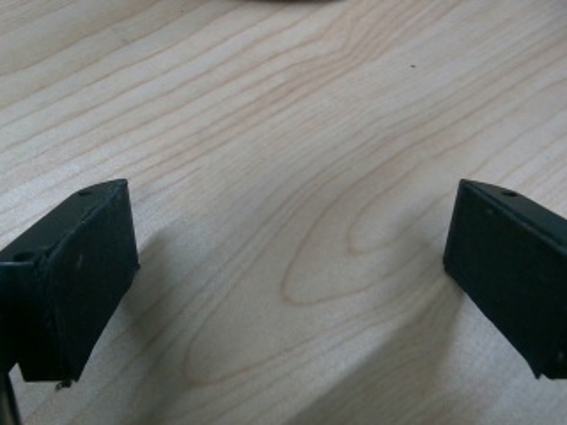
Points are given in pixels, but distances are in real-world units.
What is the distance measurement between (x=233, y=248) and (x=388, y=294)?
0.042m

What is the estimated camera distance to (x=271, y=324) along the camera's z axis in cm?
9.5

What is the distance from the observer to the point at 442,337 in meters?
0.095

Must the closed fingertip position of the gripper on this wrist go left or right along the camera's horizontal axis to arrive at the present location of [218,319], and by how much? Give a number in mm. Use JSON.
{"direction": "left", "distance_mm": 21}

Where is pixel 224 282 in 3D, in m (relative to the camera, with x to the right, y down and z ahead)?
(-0.015, 0.018, 0.099)

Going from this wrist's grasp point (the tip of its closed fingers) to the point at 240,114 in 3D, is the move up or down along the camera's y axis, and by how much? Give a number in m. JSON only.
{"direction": "up", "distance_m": 0.033}

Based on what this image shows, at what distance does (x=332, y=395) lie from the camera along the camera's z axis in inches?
3.50

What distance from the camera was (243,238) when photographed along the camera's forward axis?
104mm

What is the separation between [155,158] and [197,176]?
0.014 m

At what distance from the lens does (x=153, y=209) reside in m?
0.106

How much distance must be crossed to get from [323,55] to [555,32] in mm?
85

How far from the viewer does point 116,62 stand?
12.7cm

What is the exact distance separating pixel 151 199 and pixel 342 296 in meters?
0.059

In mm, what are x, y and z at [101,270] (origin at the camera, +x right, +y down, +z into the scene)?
(-37, 12, 75)

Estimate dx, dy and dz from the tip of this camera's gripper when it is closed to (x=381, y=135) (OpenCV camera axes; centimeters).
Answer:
(2.6, -2.6, 0.8)

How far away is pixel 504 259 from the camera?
7.8 centimetres

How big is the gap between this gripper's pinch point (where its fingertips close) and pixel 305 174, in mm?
13

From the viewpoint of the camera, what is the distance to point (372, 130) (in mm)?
121

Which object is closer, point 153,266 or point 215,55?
point 153,266

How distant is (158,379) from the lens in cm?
8.8

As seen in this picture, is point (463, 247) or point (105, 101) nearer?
point (463, 247)

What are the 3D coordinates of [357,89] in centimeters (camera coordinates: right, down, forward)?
(2.4, -4.0, 12.7)

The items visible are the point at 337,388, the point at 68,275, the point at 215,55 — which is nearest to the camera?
the point at 68,275

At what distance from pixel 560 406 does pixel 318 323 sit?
0.058 meters

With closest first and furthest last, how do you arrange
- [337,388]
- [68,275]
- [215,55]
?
[68,275] < [337,388] < [215,55]

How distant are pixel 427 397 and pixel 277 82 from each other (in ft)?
0.327

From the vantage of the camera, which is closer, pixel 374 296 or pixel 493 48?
pixel 374 296
